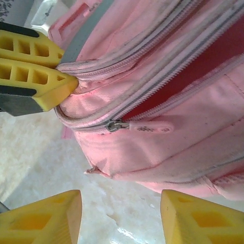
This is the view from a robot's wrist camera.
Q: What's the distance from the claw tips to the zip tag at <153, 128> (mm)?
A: 58 millimetres
